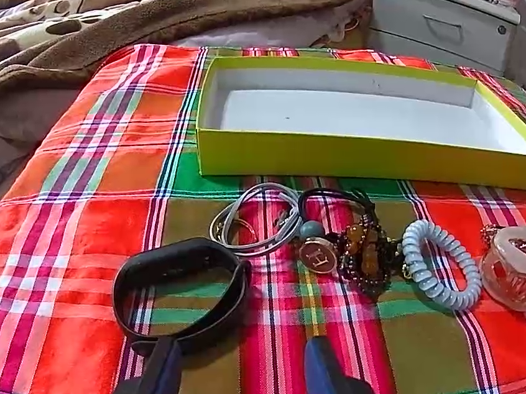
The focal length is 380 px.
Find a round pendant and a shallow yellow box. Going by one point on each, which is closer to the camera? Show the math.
Round pendant: pixel (317, 254), depth: about 18.6 cm
Shallow yellow box: pixel (321, 117), depth: about 30.2 cm
Comparison: 18.6 < 30.2
Closer to the camera: round pendant
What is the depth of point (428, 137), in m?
0.287
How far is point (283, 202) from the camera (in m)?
0.226
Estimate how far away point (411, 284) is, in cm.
18.5
